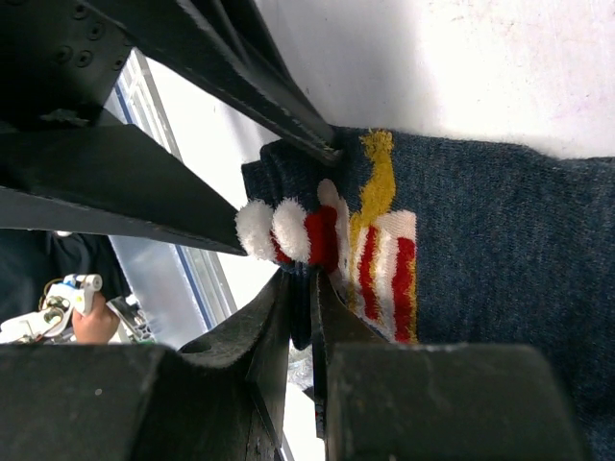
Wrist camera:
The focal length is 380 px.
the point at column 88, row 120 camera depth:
12.9 centimeters
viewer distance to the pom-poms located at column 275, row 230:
12.5 centimeters
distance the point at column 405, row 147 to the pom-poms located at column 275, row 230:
5.0 centimeters
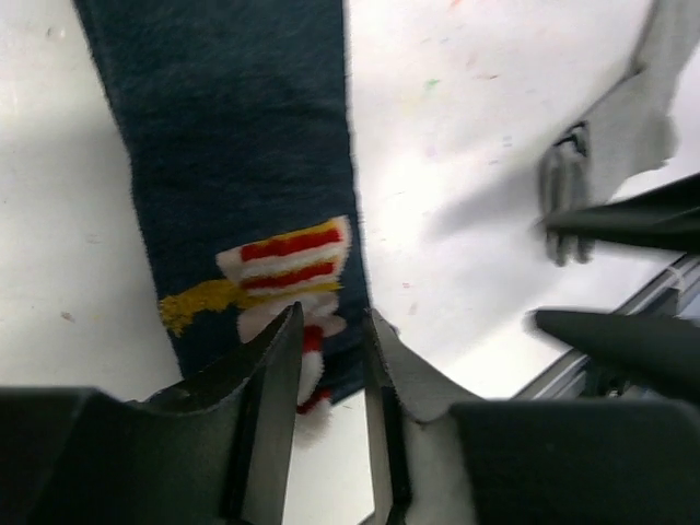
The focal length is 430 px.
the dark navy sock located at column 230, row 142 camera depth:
12.9 centimeters
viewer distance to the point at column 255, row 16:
12.5 centimeters
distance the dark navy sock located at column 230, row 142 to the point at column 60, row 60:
4.7 centimeters
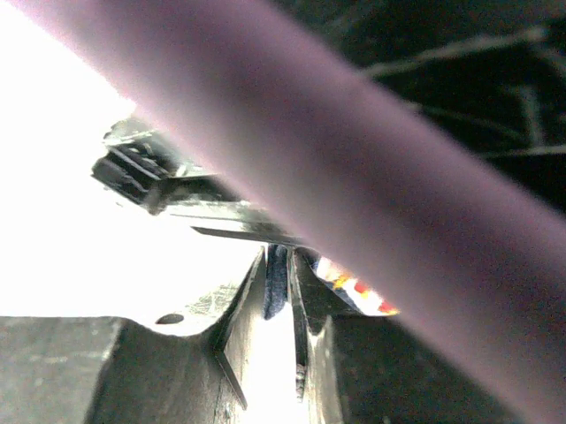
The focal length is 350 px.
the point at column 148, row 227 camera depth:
20.0 centimeters
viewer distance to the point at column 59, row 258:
22.6 centimeters
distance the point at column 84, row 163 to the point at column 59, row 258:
6.9 centimeters
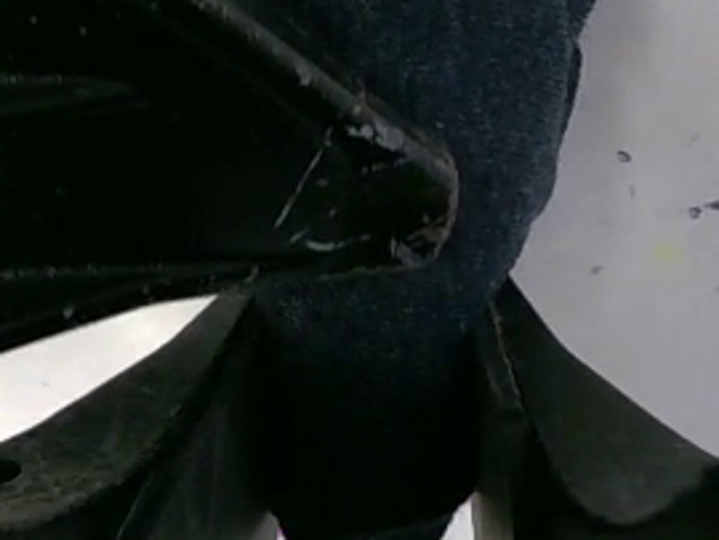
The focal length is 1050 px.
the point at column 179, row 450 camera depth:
8.4 centimeters
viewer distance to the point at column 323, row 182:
9.0 centimeters
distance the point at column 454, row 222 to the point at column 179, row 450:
3.9 centimeters
